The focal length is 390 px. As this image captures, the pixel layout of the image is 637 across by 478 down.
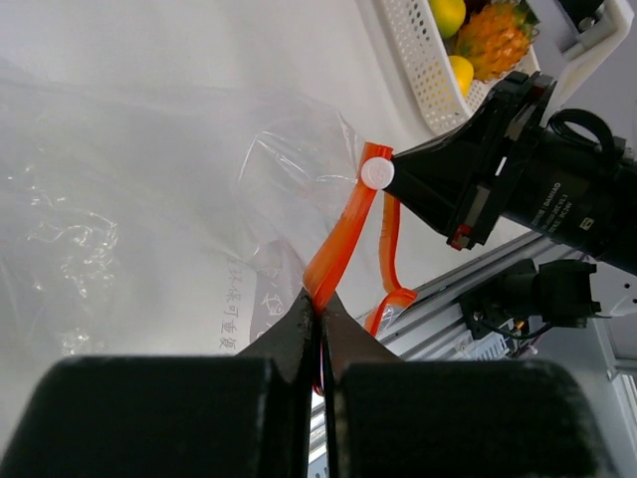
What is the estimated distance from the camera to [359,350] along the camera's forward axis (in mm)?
85

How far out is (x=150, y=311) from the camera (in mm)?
345

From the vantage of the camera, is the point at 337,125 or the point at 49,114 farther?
the point at 337,125

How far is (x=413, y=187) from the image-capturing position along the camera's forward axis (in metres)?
0.274

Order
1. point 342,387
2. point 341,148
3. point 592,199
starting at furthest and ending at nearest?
point 341,148 > point 592,199 > point 342,387

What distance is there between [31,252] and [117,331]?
0.091 meters

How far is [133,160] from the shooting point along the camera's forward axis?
1.167ft

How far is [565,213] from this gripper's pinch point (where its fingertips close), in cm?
15.9

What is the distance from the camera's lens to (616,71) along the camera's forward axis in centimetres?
66.1

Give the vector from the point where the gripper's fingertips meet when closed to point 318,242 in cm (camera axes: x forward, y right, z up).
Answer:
(29.9, -0.2, 1.7)

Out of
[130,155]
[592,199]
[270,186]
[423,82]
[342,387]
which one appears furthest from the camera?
[423,82]

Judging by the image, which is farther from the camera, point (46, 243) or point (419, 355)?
point (419, 355)

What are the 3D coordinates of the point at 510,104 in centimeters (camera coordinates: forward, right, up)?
(19.7, 9.6, 7.1)

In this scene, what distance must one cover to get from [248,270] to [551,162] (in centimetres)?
29.1

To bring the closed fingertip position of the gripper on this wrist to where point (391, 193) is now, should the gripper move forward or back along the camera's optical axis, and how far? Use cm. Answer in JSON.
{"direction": "forward", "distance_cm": 13.6}

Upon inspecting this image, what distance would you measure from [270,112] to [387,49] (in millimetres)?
236

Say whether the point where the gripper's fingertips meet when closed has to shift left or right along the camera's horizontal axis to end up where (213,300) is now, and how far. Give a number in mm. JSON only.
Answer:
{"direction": "left", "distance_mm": 104}

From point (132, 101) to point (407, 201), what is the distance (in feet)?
0.898

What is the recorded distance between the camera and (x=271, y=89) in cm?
44.6

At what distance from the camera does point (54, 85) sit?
331 mm

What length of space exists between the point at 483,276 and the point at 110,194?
1.684 feet

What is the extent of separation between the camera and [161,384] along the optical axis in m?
0.032

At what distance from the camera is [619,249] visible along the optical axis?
0.703 ft

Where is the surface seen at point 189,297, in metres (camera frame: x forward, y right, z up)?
(0.365, -0.125, -0.052)

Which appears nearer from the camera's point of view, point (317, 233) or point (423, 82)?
point (317, 233)

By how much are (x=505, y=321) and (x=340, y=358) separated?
1.920 feet

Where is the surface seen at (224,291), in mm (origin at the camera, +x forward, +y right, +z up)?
(385, -97, -49)
